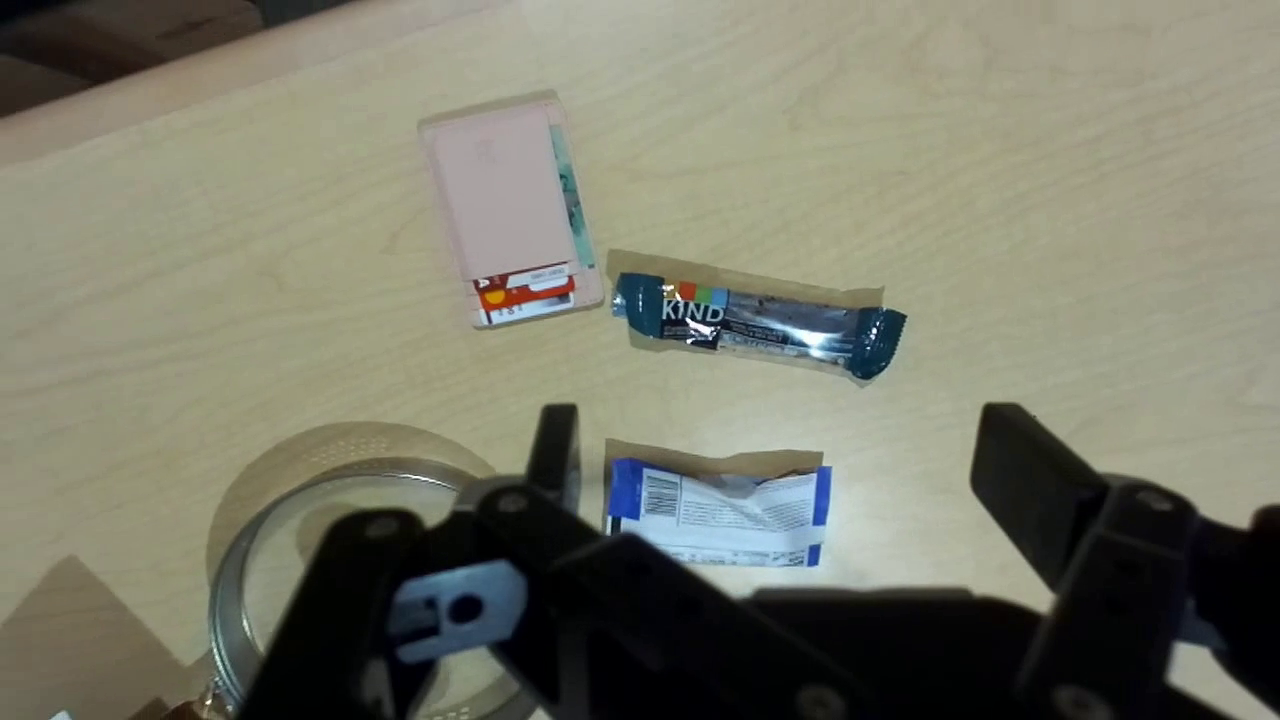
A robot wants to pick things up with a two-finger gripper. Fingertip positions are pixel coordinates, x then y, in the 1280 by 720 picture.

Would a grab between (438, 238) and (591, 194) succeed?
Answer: Yes

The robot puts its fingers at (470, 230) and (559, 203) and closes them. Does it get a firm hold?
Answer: No

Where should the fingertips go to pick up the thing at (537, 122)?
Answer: [[435, 233], [593, 200]]

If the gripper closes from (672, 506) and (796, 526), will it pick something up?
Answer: No

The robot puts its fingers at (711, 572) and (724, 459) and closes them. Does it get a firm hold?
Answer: Yes

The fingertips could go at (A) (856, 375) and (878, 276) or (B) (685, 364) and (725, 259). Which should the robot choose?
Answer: B

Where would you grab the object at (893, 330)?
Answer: [[745, 367], [762, 273]]

